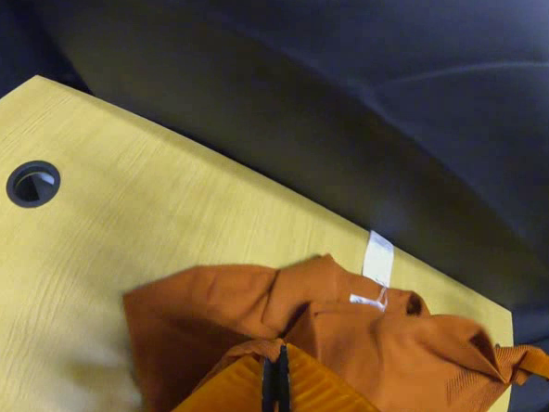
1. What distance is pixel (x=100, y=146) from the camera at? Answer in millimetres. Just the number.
271
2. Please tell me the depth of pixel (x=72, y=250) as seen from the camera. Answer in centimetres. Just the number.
21.2
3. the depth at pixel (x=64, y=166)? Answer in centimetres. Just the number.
24.2
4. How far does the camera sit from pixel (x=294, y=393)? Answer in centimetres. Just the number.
9.1
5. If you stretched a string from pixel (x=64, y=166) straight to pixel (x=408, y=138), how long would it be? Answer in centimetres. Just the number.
31.2
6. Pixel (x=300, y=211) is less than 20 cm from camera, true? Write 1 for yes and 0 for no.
0
